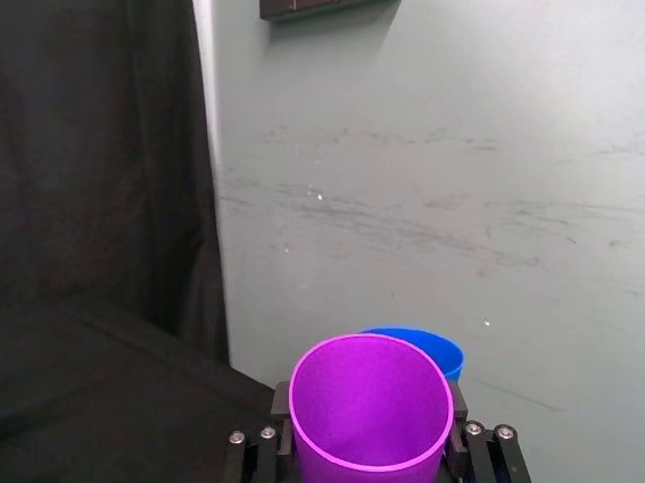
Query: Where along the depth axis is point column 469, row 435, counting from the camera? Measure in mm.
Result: 137 mm
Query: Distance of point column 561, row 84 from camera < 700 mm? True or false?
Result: true
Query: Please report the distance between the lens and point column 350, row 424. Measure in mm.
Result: 169 mm
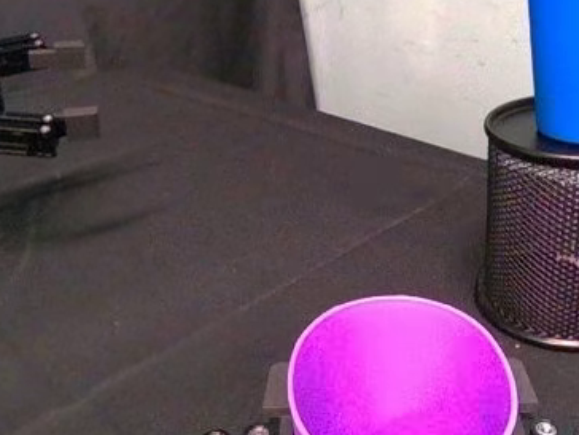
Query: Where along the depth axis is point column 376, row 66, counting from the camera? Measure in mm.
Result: 957 mm
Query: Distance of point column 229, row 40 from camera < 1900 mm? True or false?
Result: true
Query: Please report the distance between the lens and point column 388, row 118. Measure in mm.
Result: 978 mm
